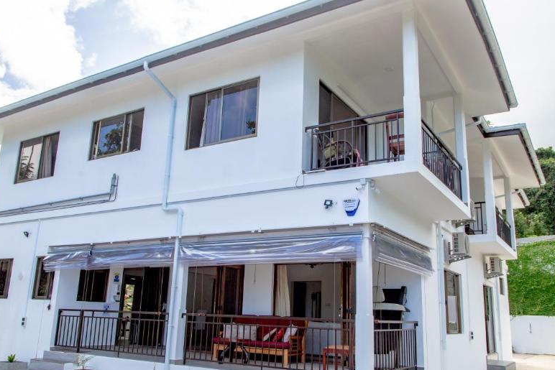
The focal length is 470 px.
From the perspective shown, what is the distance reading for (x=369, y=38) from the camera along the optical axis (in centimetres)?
835

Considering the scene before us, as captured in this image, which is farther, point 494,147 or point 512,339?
point 512,339

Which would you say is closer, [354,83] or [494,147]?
[354,83]

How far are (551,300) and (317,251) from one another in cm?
1873

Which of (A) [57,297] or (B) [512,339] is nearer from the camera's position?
(A) [57,297]

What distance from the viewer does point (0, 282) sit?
1206cm

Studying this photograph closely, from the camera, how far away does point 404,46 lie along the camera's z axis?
7450 mm

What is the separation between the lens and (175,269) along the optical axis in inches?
348

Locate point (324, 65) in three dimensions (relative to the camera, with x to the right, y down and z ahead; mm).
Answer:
(893, -2256, 9008)

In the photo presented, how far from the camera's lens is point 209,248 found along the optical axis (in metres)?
8.38

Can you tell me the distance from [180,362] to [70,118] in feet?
22.6

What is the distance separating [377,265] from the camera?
9.53 m

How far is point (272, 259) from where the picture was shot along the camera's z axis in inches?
299

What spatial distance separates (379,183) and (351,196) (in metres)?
0.49

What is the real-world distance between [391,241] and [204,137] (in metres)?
4.13

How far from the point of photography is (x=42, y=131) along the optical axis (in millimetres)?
12502

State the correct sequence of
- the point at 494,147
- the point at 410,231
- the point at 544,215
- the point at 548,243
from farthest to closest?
the point at 544,215, the point at 548,243, the point at 494,147, the point at 410,231

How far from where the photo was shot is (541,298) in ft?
70.4

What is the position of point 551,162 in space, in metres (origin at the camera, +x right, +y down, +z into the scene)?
(21.87, -1.77, 37.81)

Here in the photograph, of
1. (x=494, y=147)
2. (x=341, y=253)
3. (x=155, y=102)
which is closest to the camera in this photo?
(x=341, y=253)

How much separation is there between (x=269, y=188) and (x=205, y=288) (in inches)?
199

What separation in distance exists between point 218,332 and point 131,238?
8.95ft

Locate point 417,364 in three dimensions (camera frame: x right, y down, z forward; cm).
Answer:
(255, 328, 856)
